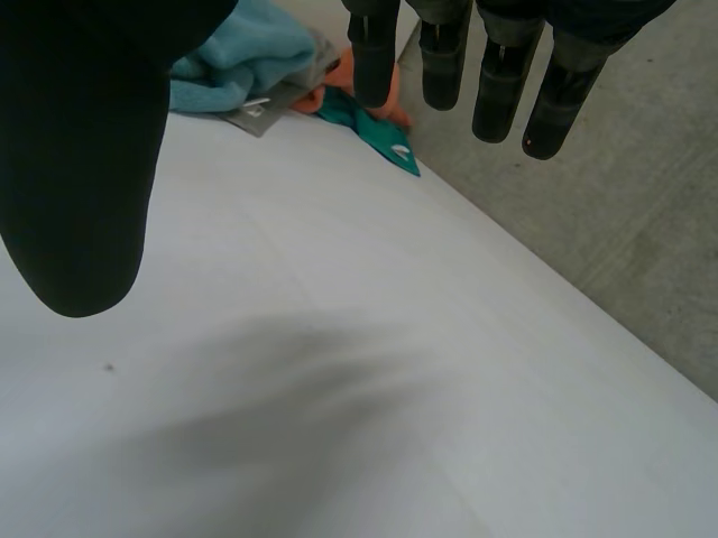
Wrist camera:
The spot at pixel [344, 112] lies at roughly 76.0 cm from the camera.
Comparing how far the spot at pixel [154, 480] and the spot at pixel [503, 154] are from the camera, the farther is the spot at pixel [503, 154].
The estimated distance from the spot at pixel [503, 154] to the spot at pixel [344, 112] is 28.7 cm.
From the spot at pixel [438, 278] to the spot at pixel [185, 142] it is 26.7 cm.
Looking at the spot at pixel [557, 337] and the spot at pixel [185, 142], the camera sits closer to the spot at pixel [185, 142].
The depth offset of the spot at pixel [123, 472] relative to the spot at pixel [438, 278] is -27.7 cm.
